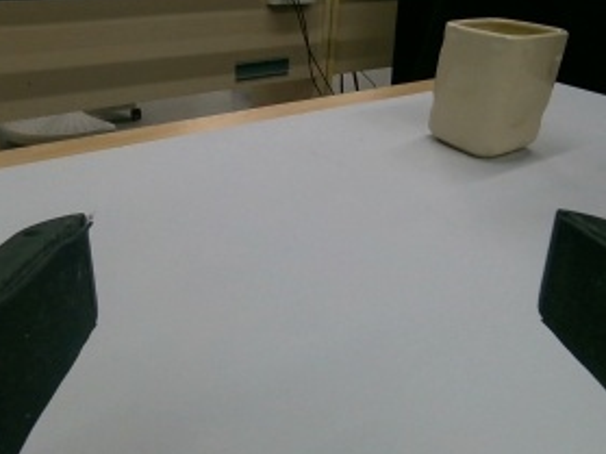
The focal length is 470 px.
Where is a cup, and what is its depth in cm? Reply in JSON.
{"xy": [496, 83], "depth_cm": 39.0}
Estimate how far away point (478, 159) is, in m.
0.427
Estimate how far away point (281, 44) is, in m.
1.635
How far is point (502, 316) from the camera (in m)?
0.249
